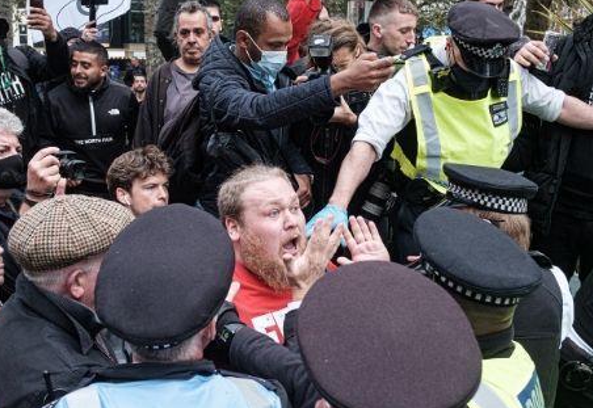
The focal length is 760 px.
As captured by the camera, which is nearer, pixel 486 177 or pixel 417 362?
pixel 417 362

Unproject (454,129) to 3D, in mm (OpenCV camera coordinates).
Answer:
(685, -324, 3294)

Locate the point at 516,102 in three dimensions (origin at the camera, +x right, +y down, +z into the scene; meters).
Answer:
(0.99, -0.46, 3.44)

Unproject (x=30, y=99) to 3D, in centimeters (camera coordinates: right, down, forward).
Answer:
(-172, -68, 486)

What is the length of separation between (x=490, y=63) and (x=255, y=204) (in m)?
1.23

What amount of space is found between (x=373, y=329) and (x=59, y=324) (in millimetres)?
1136

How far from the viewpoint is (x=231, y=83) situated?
3.31m

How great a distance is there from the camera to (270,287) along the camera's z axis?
105 inches

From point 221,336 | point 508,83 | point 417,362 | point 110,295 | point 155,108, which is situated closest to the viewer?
point 417,362

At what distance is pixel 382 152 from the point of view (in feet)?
11.2

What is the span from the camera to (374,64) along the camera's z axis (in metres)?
2.80

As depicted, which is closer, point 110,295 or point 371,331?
point 371,331

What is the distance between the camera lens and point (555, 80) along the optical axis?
4.01m

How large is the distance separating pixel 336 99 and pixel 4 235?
4.97ft

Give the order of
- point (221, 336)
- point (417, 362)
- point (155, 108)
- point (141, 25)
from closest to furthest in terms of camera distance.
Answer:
point (417, 362), point (221, 336), point (155, 108), point (141, 25)

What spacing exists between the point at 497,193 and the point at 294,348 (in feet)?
2.93

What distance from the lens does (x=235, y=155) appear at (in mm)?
3467

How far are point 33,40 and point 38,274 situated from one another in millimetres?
5358

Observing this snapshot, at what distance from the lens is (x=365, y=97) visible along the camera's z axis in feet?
13.1

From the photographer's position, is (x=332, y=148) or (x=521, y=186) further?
(x=332, y=148)

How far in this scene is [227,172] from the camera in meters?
3.53

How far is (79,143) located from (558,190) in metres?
2.92

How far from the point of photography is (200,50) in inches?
192
